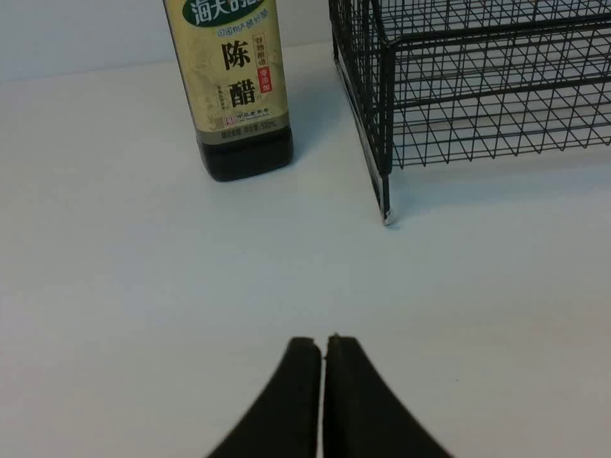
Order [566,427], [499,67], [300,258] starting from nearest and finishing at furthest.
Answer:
[566,427], [300,258], [499,67]

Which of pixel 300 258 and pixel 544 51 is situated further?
pixel 544 51

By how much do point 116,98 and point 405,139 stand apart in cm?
26.0

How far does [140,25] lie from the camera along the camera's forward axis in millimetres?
538

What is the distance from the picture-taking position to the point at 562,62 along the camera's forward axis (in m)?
0.469

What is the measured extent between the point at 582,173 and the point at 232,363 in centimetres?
26.0

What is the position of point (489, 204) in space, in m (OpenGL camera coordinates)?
(0.117, 0.016, -0.366)

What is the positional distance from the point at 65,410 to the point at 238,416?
0.279ft

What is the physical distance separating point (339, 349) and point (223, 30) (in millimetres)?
266

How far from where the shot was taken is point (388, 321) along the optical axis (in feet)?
0.993

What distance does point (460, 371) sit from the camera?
27.6cm

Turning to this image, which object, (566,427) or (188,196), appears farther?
(188,196)

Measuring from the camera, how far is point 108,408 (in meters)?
0.278

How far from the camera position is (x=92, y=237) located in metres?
0.375

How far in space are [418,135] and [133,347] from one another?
9.77 inches

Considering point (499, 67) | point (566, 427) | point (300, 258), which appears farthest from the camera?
point (499, 67)

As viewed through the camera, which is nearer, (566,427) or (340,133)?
(566,427)

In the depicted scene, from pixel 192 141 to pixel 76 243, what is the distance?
0.125 m

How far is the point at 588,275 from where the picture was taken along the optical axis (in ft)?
1.033

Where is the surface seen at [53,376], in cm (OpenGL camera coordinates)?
(-12.8, -7.5, -29.5)

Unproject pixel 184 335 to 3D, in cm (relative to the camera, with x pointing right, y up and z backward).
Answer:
(-6.5, -5.7, -30.8)

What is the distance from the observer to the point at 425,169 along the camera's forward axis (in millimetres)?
400

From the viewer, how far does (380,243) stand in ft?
1.141
